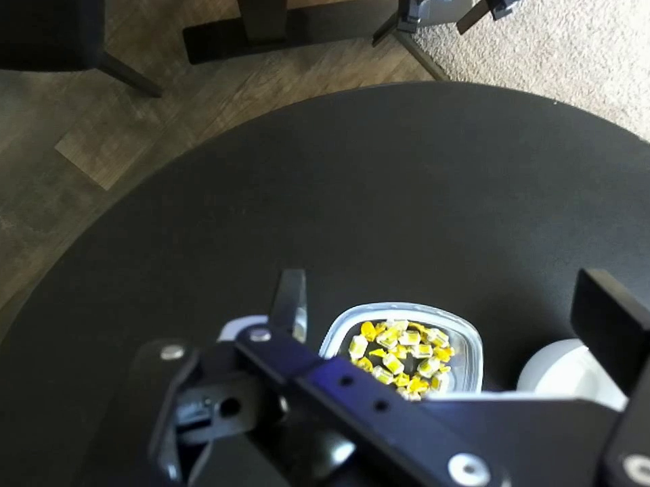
Give me the depth of point x=17, y=251. Tell me briefly.
The camera sees point x=17, y=251 at a depth of 1.31 metres.
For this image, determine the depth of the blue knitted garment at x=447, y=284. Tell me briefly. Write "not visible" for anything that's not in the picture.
not visible
Estimate depth: point x=535, y=235. Tell me briefly.
The z-distance from the camera to point x=535, y=235 is 0.57 metres.
Find a white bowl. Give the pixel, then the depth in m. Write "not visible" for anything that's not in the picture.
x=552, y=368, 0.55 metres
